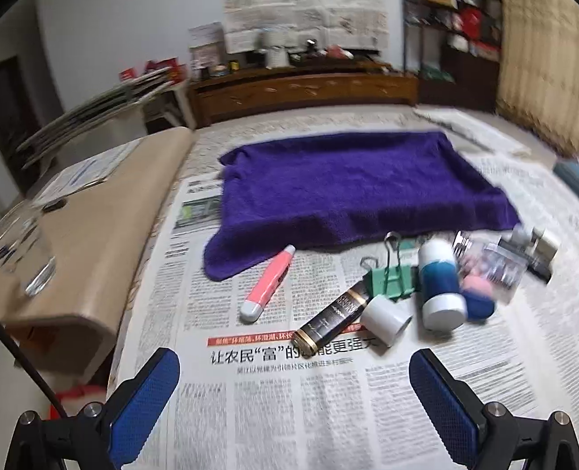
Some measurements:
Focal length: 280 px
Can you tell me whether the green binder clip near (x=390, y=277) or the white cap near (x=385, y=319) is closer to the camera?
white cap
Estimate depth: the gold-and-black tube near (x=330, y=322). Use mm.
203
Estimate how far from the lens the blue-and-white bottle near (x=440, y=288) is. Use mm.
188
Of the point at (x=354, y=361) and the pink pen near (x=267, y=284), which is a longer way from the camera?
pink pen near (x=267, y=284)
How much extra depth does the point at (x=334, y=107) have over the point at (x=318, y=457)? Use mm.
1859
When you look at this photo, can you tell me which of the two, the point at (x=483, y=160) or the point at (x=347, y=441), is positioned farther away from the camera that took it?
point at (x=483, y=160)
